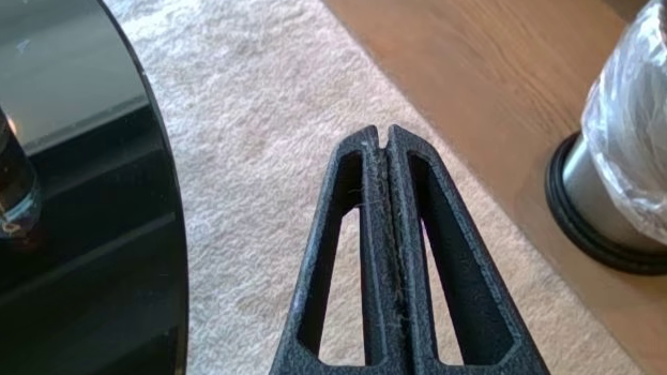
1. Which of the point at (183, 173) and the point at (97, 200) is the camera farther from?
The point at (183, 173)
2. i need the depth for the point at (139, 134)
Approximately 413 mm
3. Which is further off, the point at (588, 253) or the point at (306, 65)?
The point at (306, 65)
